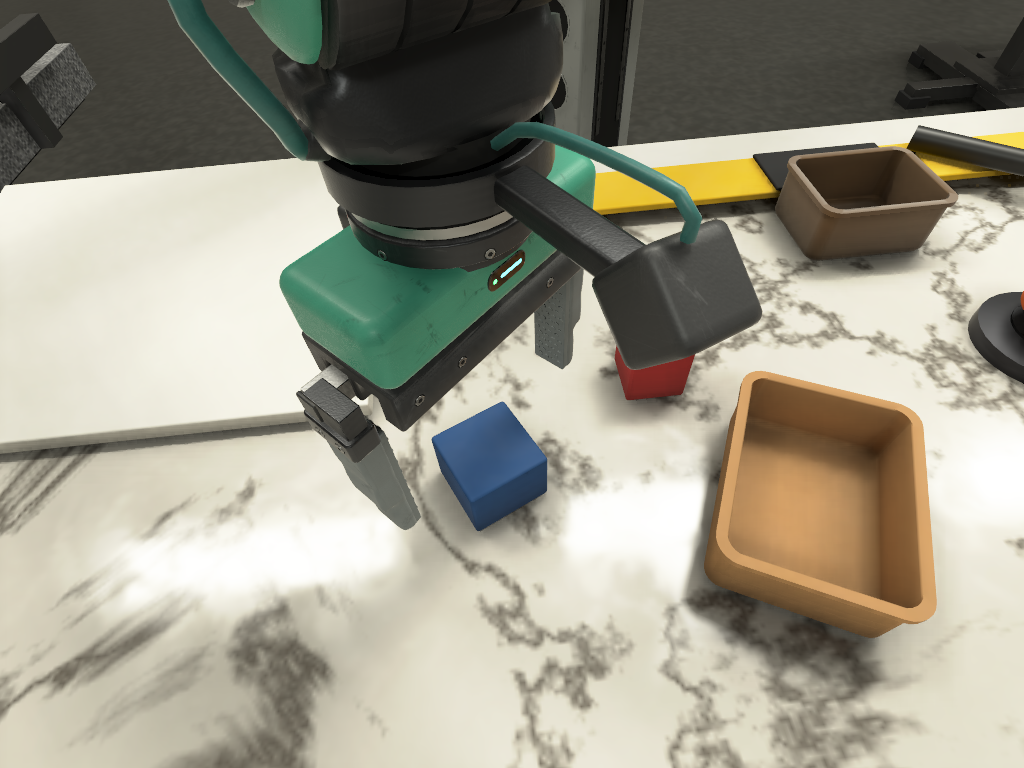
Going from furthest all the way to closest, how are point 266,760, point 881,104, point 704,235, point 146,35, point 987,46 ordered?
point 146,35 → point 987,46 → point 881,104 → point 266,760 → point 704,235

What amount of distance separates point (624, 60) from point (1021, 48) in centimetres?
205.7

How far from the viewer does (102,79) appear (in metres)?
2.65

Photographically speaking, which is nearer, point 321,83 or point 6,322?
point 321,83

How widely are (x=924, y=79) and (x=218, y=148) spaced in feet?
9.44

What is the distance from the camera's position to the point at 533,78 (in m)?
0.14

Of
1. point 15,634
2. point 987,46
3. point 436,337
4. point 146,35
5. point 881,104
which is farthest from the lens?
point 146,35

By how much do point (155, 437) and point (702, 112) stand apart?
232.6 cm

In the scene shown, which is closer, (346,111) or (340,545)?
(346,111)

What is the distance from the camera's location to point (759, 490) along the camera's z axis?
1.074ft

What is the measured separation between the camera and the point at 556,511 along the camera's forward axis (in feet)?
1.08

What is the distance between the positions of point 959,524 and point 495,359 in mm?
301

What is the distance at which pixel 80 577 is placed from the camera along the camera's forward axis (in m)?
0.32

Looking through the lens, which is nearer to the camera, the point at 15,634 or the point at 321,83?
the point at 321,83

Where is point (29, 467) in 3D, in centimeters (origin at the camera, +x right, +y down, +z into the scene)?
(-32.4, 5.6, 36.7)

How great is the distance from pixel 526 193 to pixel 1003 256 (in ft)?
1.68

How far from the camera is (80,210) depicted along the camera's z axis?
19.07 inches

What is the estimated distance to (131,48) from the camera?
288.9 cm

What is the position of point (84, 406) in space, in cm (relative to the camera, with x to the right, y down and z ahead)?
(-29.4, 1.5, 37.5)

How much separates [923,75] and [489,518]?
293.0 centimetres

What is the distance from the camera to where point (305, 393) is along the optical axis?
183mm

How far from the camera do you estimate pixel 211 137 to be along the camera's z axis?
222.8 cm

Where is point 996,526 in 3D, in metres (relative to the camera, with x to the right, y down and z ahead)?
(0.275, 0.081, 0.310)
